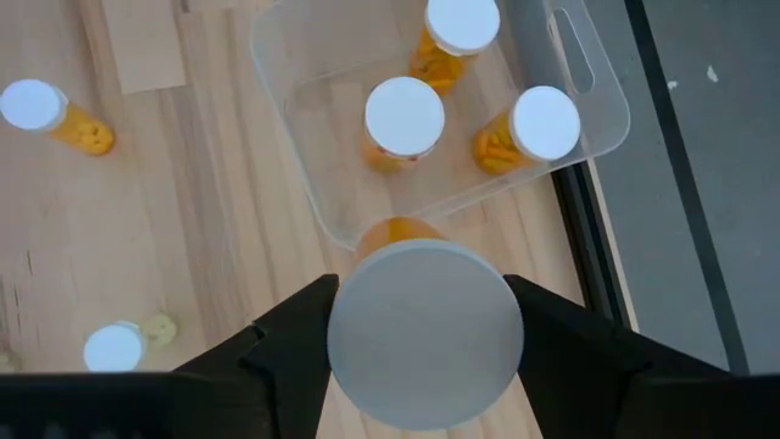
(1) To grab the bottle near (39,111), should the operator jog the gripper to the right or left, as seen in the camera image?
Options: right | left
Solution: left
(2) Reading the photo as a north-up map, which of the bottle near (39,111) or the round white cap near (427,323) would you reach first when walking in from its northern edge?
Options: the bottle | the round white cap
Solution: the bottle
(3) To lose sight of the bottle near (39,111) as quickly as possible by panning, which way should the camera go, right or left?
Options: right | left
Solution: right
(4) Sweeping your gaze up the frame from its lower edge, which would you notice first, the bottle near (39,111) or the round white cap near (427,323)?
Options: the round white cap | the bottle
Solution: the round white cap
